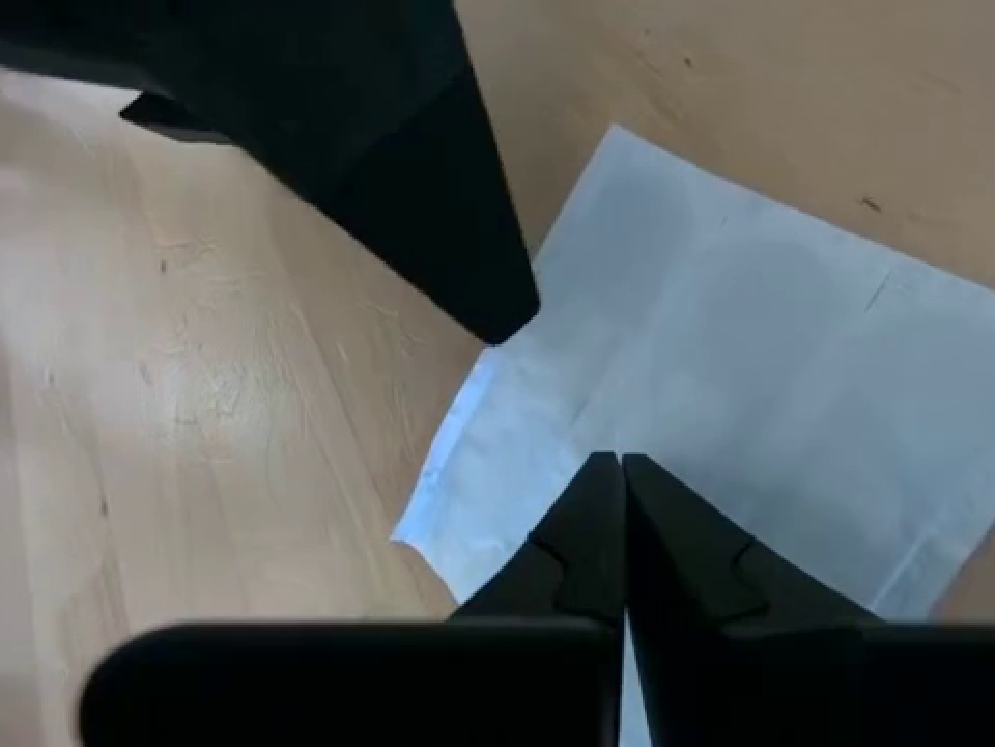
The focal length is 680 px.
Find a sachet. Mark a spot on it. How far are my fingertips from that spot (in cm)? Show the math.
Where the fingertips would meet: at (626, 487), depth: about 10.9 cm
Sachet: at (792, 355), depth: about 10.4 cm
Forward = object depth - fingertip depth = 10.4 - 10.9 = -0.5 cm
Right of the fingertips: about 2.5 cm
Down from the fingertips: about -2.1 cm
Distance = sqrt(forward^2 + right^2 + down^2) = sqrt((-0.5)^2 + 2.5^2 + (-2.1)^2) = 3.3 cm
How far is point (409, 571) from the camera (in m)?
0.135
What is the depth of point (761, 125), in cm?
11.5
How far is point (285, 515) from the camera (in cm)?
15.8
